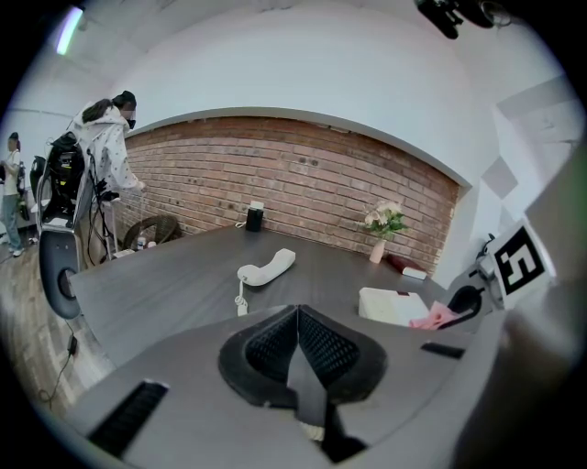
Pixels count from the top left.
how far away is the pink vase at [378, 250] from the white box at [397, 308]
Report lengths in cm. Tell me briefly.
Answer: 52.4 cm or so.
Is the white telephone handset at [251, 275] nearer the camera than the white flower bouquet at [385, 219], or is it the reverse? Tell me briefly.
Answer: Closer: the white telephone handset
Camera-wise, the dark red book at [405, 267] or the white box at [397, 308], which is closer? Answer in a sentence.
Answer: The white box is closer to the camera.
